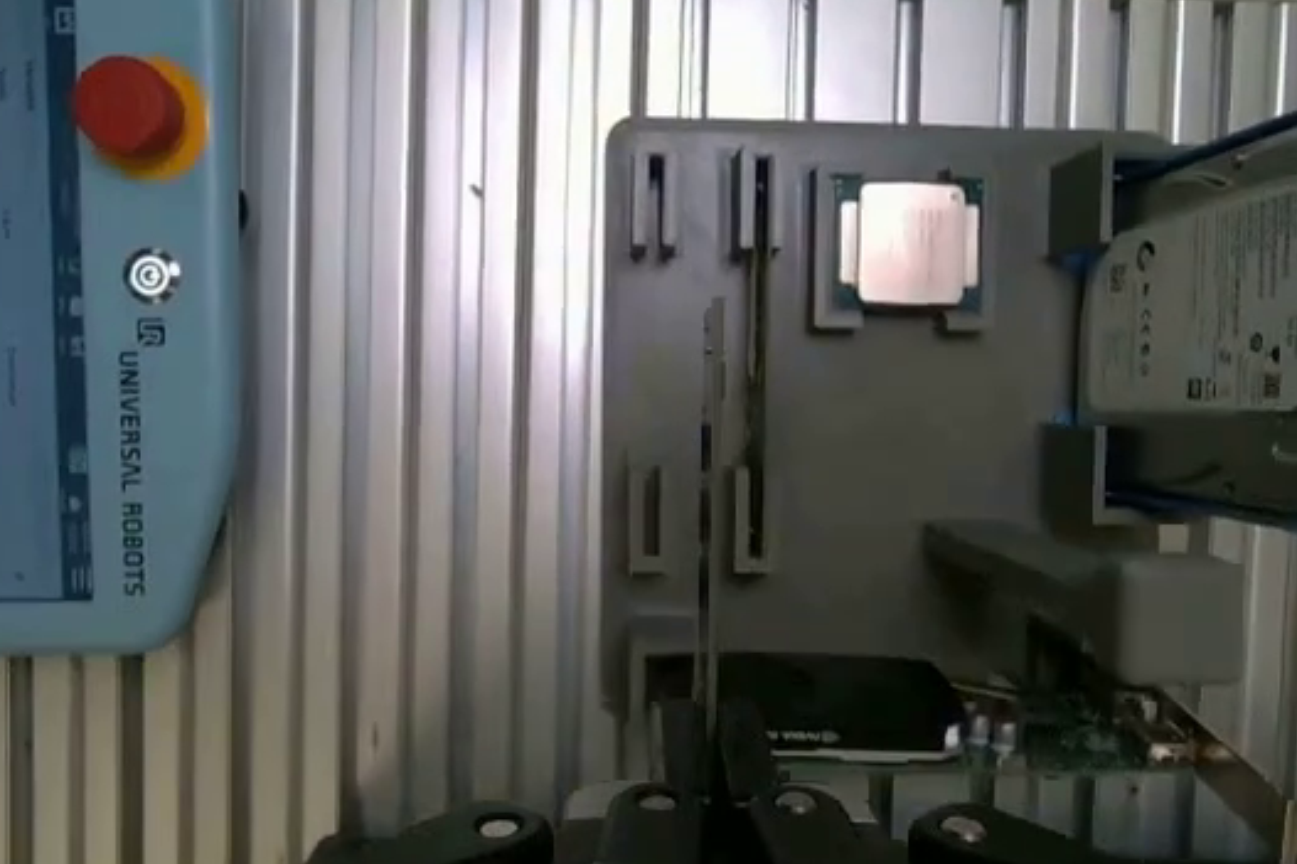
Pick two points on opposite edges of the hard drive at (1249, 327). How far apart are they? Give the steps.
Physical size ≈ 10.1 cm
Opposite edges: (1249, 146), (1249, 515)
Apparent size = 515 - 146 = 369 px
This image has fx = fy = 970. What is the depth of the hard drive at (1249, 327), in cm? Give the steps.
Depth = focal length * physical size / apparent size = 970 * 10.1 / 369 = 26.6 cm
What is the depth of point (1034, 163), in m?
0.35
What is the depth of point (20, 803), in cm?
35.5
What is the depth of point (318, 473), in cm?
35.2
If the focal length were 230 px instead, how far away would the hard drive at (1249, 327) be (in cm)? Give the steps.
Depth = focal length * physical size / apparent size = 230 * 10.1 / 369 = 6.3 cm
